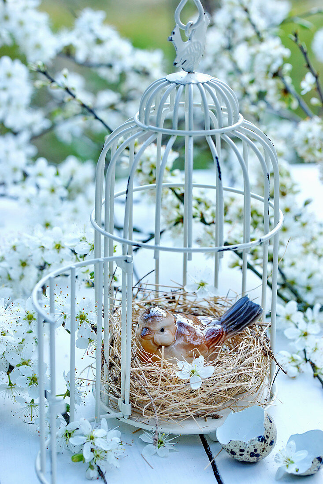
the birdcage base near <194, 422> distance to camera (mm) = 433
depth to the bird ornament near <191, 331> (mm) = 456
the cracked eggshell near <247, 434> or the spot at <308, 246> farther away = spot at <308, 246>
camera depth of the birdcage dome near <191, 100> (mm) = 414
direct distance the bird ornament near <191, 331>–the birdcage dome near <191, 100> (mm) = 126
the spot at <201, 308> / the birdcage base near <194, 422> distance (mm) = 95
